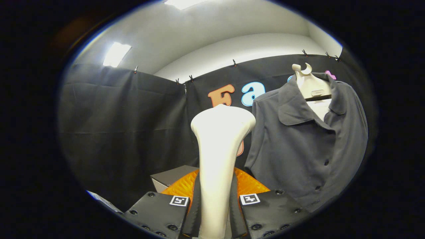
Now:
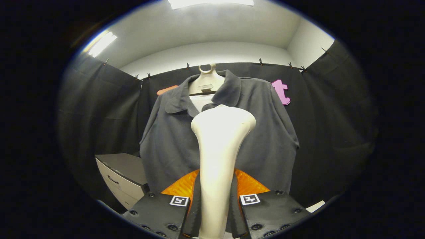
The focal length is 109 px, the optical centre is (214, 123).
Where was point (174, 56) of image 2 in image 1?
[209, 56]
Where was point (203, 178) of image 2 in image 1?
on the gripper
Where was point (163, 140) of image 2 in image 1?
[288, 158]
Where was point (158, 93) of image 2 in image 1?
[209, 95]
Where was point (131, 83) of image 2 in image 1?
[174, 88]
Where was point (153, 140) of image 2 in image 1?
[273, 160]
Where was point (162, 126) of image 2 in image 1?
[284, 141]
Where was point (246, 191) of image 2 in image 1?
on the gripper
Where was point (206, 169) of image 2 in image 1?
on the gripper
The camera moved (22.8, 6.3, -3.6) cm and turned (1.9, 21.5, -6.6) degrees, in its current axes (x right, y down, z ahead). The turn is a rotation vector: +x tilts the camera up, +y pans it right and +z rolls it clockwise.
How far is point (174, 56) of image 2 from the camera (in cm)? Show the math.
In image 1: (209, 56)
Lens distortion: too large to triangulate
Estimated depth ≈ 157.0 cm
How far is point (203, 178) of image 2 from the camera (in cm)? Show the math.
In image 1: it moves with the camera, so can't triangulate
Estimated depth ≈ 10.0 cm
